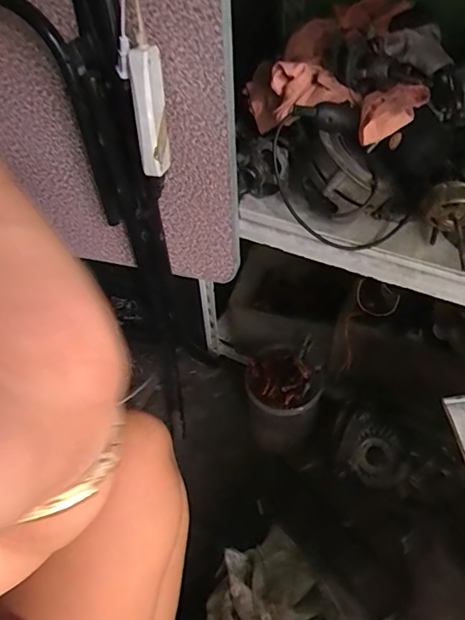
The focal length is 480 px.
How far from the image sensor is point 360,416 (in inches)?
29.58

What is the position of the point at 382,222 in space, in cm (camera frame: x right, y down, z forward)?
(21.8, -12.6, 69.7)

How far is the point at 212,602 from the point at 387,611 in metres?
0.27

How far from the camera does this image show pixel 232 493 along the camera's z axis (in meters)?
0.87

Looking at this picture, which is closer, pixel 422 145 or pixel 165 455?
pixel 165 455

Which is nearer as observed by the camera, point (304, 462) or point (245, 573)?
point (245, 573)

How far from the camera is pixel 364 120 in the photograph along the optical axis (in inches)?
24.53

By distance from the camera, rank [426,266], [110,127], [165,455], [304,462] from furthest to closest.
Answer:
[304,462] → [426,266] → [110,127] → [165,455]

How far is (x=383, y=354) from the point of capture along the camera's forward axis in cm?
81.5

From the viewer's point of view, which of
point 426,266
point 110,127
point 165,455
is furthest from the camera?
point 426,266

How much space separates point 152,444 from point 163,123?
369mm

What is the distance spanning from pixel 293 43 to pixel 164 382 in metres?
0.61

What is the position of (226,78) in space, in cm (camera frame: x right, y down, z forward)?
(-0.7, -25.7, 53.4)

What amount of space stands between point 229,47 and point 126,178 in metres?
0.20

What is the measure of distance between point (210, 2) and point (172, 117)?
0.13 metres

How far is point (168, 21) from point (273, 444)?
0.70m

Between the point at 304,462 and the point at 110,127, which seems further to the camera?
the point at 304,462

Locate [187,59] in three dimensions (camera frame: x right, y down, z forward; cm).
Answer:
(-5.0, -27.8, 53.3)

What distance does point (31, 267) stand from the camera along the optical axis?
0.368 ft

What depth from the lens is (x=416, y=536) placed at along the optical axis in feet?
2.34

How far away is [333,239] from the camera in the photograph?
686 mm

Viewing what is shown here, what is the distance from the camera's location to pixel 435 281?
656 millimetres

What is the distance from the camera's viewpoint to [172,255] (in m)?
0.74
